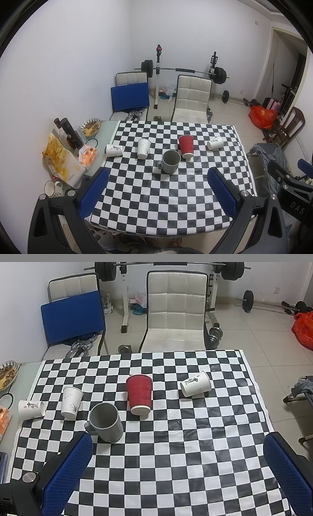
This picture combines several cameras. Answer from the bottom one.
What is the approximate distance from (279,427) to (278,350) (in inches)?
38.05

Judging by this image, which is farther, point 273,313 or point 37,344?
point 273,313

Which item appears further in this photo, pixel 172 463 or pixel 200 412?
pixel 200 412

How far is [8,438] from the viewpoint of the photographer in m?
0.597

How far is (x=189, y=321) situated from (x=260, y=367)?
2.893ft

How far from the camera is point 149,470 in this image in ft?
1.786

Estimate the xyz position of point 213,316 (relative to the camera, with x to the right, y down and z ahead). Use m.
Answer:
(0.639, -0.821, 2.171)

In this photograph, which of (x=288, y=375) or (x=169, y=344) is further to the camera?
(x=288, y=375)

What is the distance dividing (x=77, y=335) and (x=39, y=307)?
363 mm

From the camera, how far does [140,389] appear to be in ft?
2.070

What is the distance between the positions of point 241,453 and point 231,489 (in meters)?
0.115

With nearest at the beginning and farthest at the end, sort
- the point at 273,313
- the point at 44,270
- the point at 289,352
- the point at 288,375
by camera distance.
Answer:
the point at 44,270 < the point at 288,375 < the point at 289,352 < the point at 273,313

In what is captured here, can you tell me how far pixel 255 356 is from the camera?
71.84 inches

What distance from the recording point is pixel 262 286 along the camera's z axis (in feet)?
7.384

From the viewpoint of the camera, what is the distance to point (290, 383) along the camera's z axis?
1599mm

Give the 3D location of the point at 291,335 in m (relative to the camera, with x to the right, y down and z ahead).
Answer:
(1.660, -0.649, 2.063)

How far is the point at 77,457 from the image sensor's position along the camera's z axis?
10.1cm

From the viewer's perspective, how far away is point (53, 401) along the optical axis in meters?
0.697

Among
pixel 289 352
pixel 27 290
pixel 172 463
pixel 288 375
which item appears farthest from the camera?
pixel 289 352

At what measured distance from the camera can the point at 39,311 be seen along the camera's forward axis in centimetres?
118.7

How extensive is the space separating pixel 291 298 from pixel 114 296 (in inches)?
100.90

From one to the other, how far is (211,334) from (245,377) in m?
1.306

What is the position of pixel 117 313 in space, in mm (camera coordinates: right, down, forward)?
(-489, -899, 2341)
